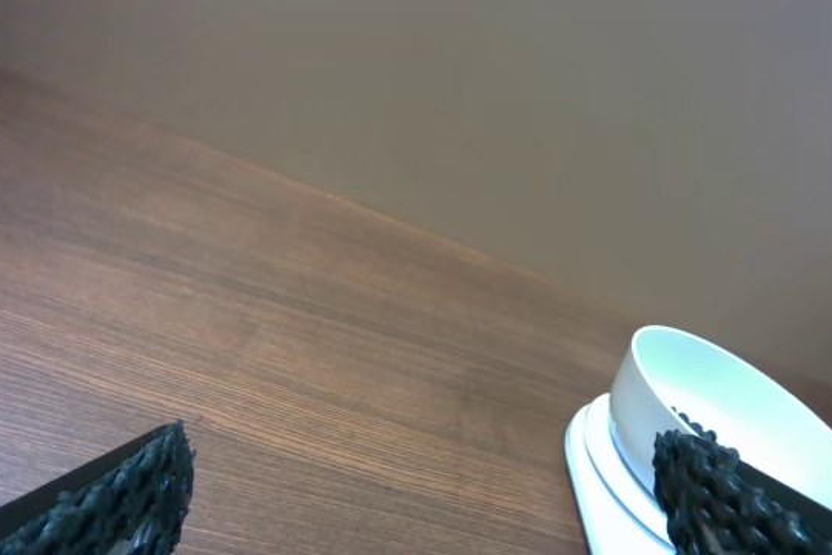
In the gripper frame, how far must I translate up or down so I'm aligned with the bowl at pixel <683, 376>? 17 cm down
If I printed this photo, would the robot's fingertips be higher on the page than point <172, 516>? Yes
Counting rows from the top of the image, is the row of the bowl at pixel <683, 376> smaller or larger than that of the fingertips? Smaller
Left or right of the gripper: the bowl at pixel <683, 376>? Right
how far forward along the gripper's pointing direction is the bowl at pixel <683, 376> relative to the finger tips 25 cm
